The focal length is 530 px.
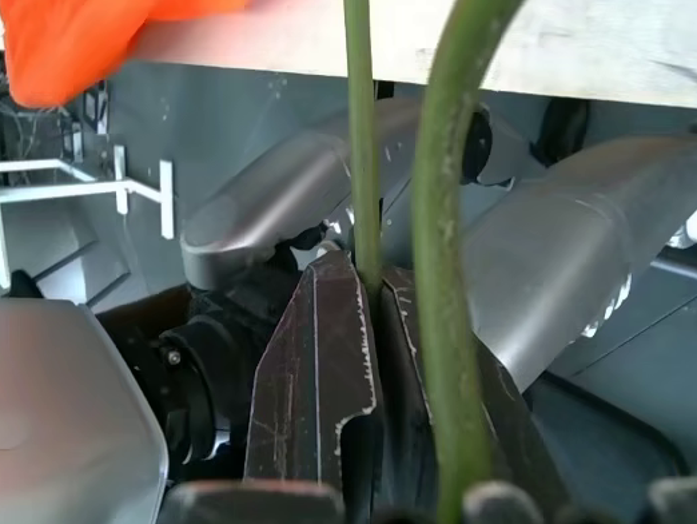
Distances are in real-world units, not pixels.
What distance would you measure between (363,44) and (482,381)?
0.175 feet

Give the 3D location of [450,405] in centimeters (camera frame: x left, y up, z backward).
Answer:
(-1.1, -1.5, -5.8)

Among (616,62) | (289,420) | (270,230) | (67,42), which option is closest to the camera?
(289,420)

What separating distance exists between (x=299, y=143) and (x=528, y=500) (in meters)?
0.444

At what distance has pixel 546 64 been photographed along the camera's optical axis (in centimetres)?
18.9

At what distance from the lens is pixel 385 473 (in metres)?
0.065

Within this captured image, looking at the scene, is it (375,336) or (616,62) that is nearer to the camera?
(375,336)

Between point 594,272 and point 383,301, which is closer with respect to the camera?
point 383,301

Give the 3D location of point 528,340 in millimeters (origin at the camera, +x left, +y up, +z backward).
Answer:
(-97, -42, -291)

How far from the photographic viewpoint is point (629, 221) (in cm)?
33.2

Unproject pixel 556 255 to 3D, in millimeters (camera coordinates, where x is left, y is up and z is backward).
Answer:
(-121, 4, -313)

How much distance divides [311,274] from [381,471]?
29 mm

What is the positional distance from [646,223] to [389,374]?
33.4 centimetres

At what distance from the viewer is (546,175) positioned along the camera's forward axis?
0.374 metres

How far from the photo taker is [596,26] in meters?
0.175

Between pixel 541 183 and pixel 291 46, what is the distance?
0.201 m

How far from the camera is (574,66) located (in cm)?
18.3

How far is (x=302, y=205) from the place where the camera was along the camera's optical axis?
0.444m

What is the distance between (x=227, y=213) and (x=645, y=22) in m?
0.329

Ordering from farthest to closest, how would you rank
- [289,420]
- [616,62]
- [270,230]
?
[270,230] → [616,62] → [289,420]

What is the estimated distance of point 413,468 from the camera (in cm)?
6.3

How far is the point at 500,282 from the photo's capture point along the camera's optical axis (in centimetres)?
30.9

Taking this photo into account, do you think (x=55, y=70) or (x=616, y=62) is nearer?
(x=616, y=62)
